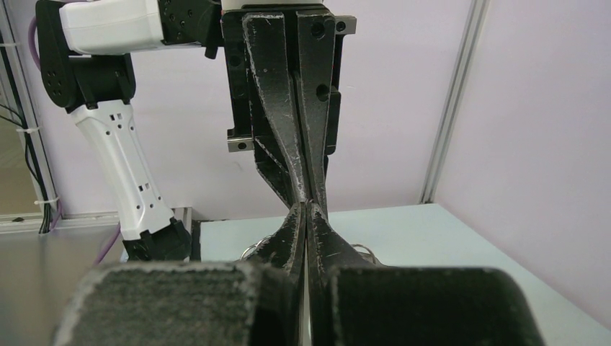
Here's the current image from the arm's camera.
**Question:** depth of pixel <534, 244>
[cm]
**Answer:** roughly 68.9 cm

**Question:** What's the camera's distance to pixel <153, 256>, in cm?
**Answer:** roughly 43.8 cm

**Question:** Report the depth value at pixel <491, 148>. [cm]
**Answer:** roughly 78.6 cm

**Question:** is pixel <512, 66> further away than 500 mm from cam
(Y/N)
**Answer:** Y

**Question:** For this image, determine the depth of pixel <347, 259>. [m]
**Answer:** roughly 0.081 m

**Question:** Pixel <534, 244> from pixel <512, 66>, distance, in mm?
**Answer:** roughly 412 mm

